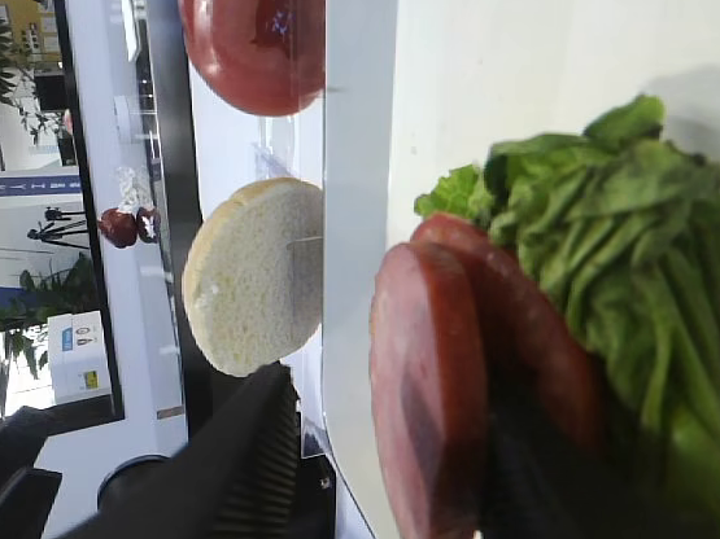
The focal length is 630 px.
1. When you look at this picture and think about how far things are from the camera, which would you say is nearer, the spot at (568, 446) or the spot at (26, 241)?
spot at (568, 446)
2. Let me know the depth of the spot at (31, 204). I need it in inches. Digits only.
184.4
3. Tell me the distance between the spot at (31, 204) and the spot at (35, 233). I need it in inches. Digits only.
8.5
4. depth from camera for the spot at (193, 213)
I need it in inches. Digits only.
31.3
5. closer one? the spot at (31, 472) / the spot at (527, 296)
spot at (527, 296)
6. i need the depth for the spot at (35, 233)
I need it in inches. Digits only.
185.4
